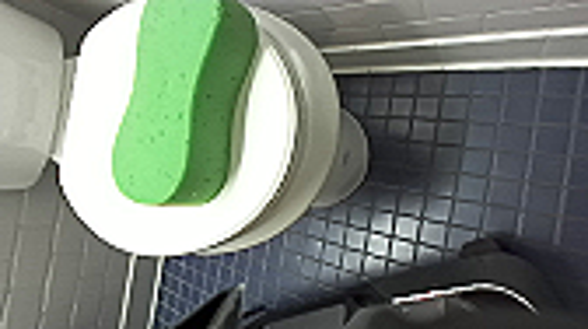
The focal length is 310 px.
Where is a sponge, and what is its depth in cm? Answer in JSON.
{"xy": [183, 99], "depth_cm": 28.6}
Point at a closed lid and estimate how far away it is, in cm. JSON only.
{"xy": [271, 166], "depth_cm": 30.2}
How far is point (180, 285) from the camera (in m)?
1.01
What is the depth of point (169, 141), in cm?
28.9
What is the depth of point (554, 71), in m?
0.54
